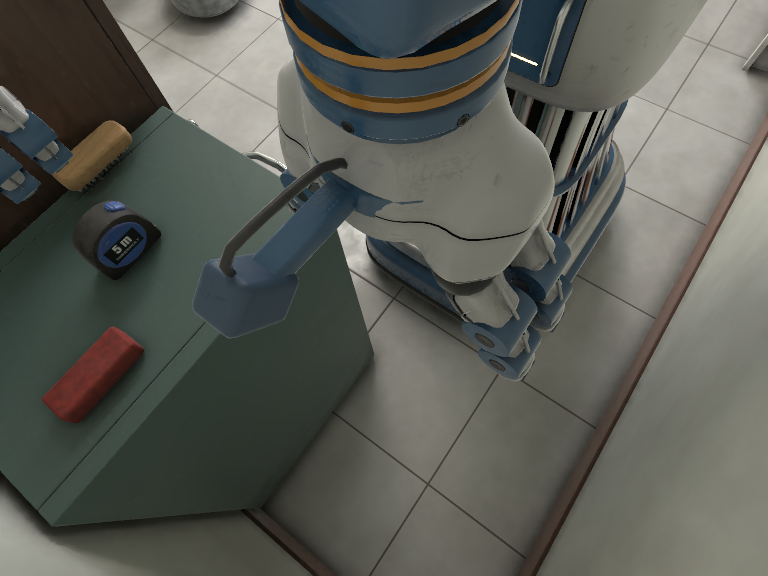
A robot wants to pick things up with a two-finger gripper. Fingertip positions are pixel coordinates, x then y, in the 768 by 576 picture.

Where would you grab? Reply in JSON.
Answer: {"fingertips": [[81, 350], [127, 394]]}

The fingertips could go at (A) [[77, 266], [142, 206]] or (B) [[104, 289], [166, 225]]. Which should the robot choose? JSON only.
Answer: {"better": "A", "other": "misses"}

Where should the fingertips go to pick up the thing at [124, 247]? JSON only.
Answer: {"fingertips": [[94, 272], [135, 207]]}

